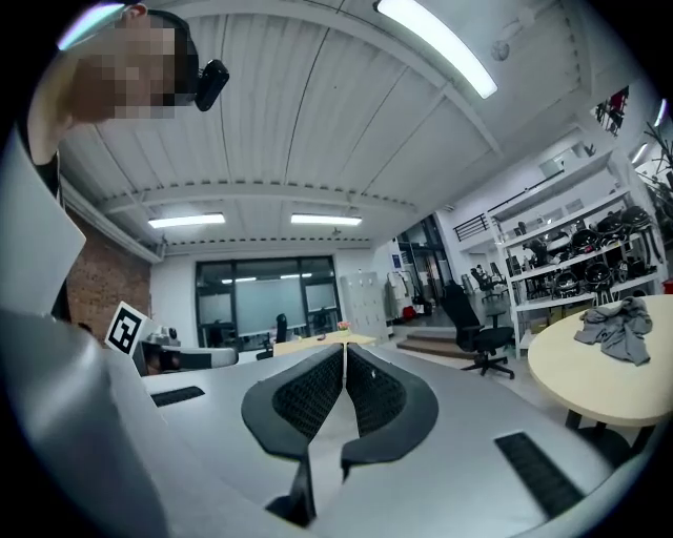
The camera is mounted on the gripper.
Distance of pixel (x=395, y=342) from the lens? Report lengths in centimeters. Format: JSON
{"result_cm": 351}
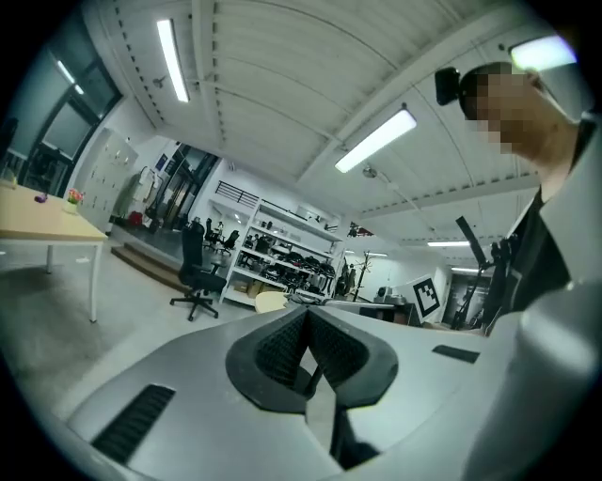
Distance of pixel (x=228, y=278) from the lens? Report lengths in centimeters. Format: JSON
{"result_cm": 210}
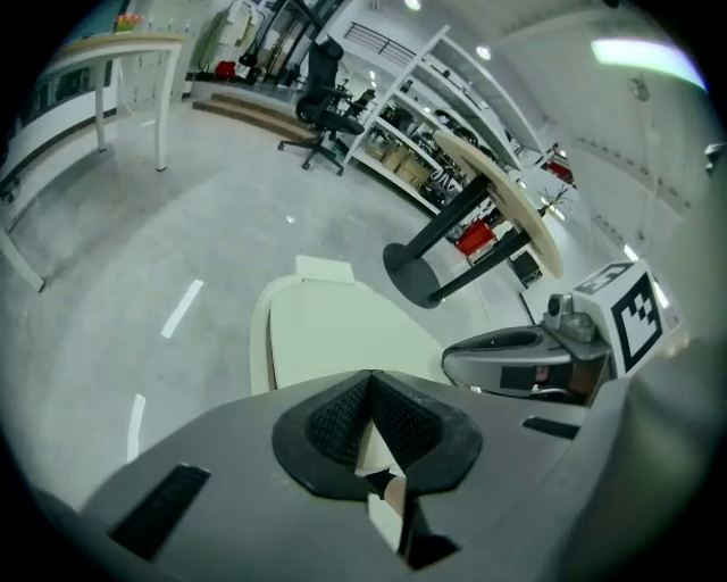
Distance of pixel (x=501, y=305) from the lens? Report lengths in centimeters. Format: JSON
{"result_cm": 219}
